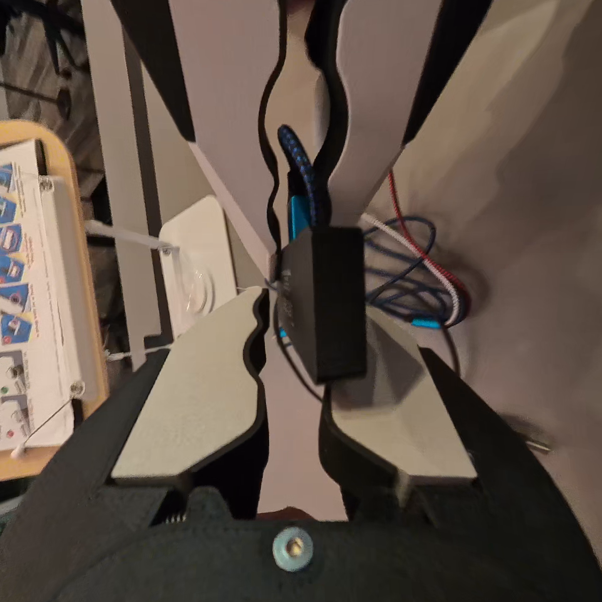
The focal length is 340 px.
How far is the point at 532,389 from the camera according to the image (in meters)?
0.225

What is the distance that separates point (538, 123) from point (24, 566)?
295mm

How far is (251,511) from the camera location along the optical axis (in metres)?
0.411

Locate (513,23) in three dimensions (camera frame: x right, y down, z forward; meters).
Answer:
(0.134, -0.174, 0.224)

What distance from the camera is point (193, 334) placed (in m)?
0.098

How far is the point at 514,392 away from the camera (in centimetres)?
23.2

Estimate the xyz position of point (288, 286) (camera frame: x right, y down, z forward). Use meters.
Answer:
(-0.004, -0.004, 0.105)

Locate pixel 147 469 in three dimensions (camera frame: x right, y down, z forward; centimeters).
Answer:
(-2.9, 3.2, 6.1)

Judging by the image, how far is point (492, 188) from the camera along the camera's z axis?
235 mm

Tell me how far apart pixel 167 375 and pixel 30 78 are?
4.643m

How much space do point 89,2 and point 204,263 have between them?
590mm

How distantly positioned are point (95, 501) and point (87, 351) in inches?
11.96

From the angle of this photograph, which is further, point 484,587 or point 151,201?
point 151,201

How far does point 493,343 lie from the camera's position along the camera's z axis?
23.8 centimetres

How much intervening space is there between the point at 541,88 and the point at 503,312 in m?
0.140

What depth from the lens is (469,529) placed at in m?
0.053

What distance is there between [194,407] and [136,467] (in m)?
0.016

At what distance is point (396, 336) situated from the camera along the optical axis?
0.319ft

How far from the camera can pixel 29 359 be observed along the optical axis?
30.7 centimetres
